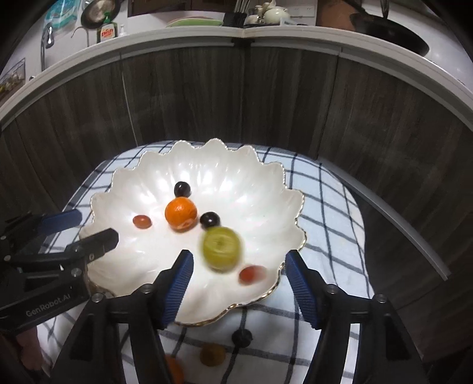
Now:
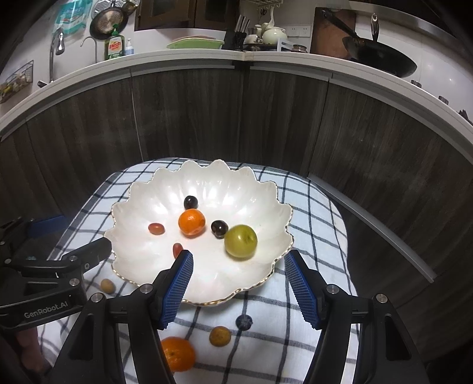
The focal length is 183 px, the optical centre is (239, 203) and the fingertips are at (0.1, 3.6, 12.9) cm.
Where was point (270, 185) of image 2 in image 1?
[275, 166]
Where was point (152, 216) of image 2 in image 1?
[138, 207]
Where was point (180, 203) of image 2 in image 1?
[170, 191]
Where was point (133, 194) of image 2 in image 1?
[116, 182]
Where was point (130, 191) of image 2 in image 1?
[113, 179]
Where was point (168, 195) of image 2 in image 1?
[157, 182]
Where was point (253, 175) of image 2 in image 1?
[255, 156]
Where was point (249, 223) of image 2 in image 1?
[250, 213]
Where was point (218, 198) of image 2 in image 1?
[214, 183]
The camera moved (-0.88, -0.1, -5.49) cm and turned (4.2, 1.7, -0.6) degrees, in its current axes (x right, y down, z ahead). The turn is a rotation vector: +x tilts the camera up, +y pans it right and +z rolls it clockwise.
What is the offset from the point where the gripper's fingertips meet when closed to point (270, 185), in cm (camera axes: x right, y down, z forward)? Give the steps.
Match in image 1: (275, 166)
Lens distortion: small
Without the rotation = (275, 166) rotated by (-4.2, -1.7, 0.6) degrees = (269, 180)
Shift in y = 180 - 185 = -5 px, too small to triangulate
Depth ~ 31.5 cm
Right of the camera = (x - centre x) * depth / focal length = (270 - 239) * 31.5 / 183 = 5.3 cm
Down from the camera = (y - centre y) * depth / focal length = (185 - 203) * 31.5 / 183 = -3.1 cm
Offset = (right, down, depth) - fingertips = (5.3, -3.1, 31.5) - (0.1, 3.6, 12.9) = (5.2, -6.7, 18.6) cm
Would closing now pinch that exact spot? no
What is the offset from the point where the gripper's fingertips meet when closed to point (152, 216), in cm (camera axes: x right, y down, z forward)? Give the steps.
Match in image 1: (138, 207)
Lens distortion: too large to triangulate
Depth ~ 31.2 cm
Right of the camera ~ -16.1 cm
Down from the camera ~ 2.6 cm
Offset = (right, down, depth) - fingertips = (-16.1, 2.6, 31.2) - (0.1, 3.6, 12.9) = (-16.2, -1.0, 18.3) cm
Would closing now pinch that exact spot? no
